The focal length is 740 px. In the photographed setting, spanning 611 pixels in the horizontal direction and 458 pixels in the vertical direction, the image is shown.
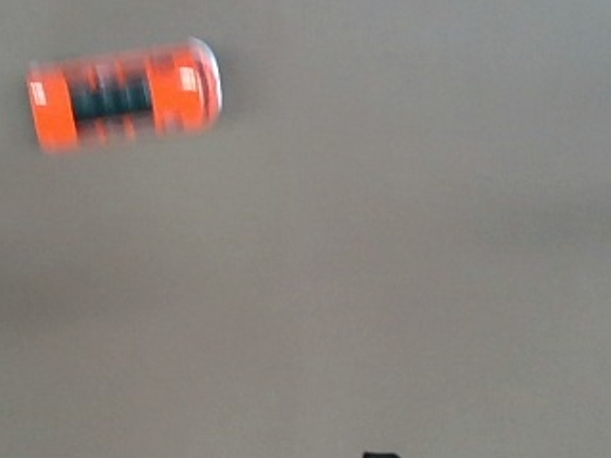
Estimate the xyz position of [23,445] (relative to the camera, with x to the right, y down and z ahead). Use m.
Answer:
(-0.220, 0.170, 0.563)

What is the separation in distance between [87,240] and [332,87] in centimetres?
20.4

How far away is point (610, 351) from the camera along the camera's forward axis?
60.4 centimetres

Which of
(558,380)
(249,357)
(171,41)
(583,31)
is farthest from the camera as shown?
(558,380)

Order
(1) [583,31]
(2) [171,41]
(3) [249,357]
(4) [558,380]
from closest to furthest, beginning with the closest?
(2) [171,41], (1) [583,31], (3) [249,357], (4) [558,380]

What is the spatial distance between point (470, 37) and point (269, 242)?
7.74 inches

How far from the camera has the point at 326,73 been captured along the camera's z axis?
0.509m

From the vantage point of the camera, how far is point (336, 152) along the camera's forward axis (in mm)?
527

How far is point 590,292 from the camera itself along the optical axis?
0.587m

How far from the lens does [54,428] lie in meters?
0.562

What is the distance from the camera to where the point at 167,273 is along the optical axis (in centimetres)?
53.7

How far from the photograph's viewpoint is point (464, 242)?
0.561 meters

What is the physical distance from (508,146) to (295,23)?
17.3 centimetres

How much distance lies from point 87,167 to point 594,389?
42.1cm

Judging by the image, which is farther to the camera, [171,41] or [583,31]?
[583,31]

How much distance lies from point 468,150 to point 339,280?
0.425 ft

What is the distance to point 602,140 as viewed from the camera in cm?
55.1

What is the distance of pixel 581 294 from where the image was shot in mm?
586

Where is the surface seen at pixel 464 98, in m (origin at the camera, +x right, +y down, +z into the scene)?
(0.107, -0.090, 0.528)

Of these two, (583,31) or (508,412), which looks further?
(508,412)

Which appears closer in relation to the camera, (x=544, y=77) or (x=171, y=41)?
(x=171, y=41)

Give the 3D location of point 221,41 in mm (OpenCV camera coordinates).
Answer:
(-57, -127, 492)

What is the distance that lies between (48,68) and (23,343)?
208 mm
